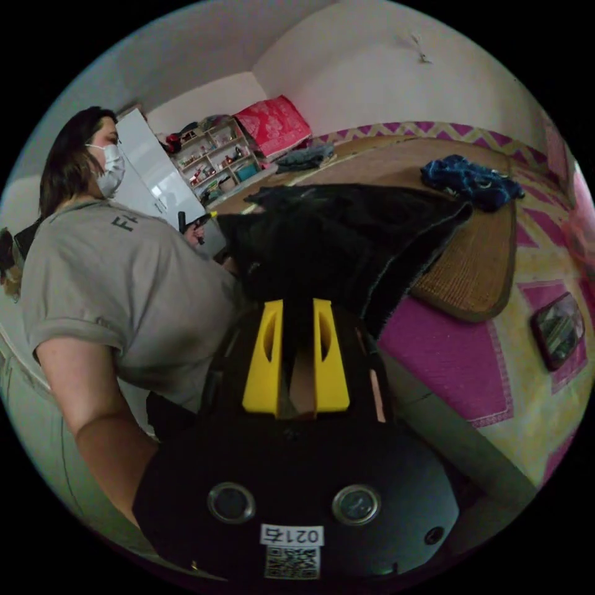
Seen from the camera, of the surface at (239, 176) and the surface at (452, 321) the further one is the surface at (239, 176).
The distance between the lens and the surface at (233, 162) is 7.8 feet.
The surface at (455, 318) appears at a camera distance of 0.5 feet.
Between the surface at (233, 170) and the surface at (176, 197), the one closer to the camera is the surface at (176, 197).
